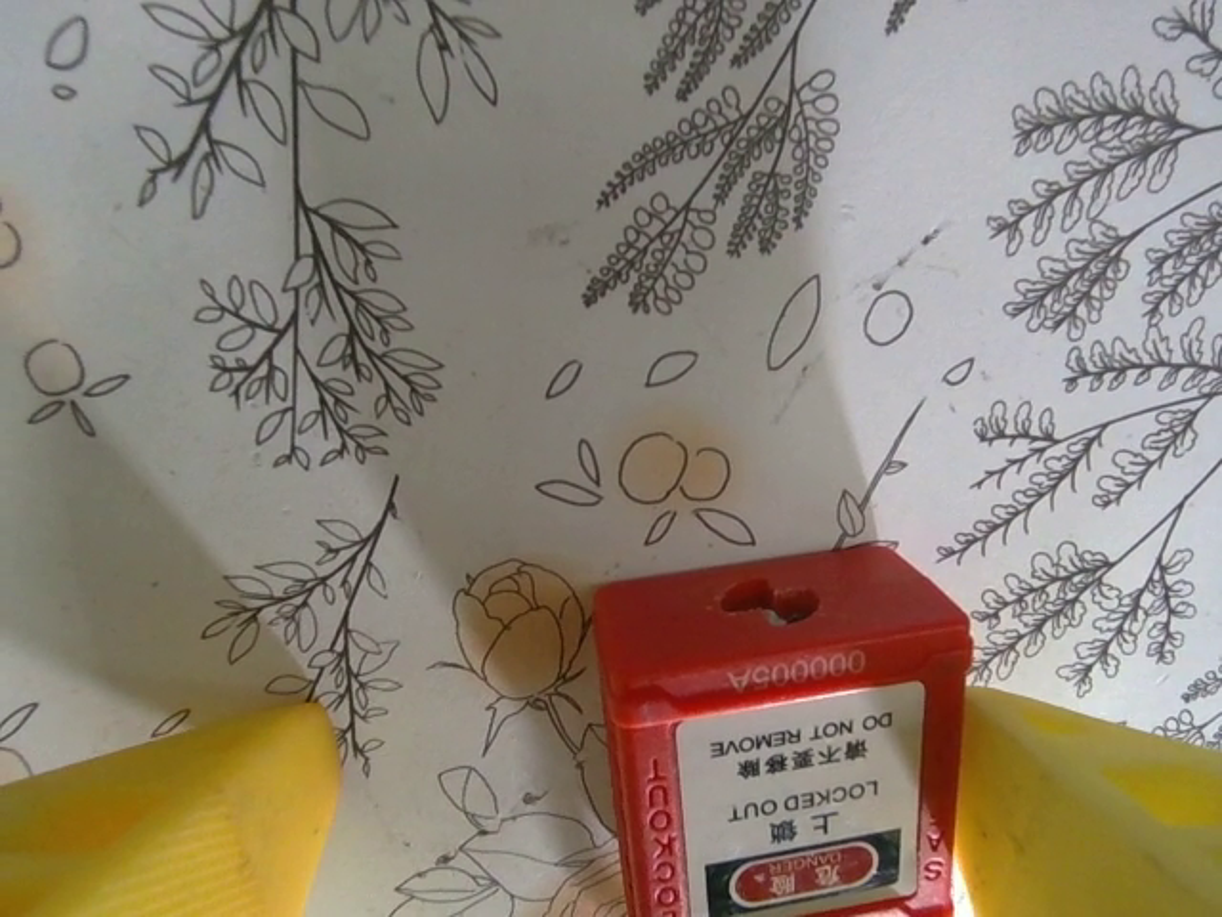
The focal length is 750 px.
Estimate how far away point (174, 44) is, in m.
0.069
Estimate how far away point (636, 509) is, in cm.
8.9
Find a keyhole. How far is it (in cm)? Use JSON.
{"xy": [787, 606], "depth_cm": 8.7}
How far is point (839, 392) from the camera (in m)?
0.088
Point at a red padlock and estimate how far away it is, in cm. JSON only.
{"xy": [783, 696], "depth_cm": 7.7}
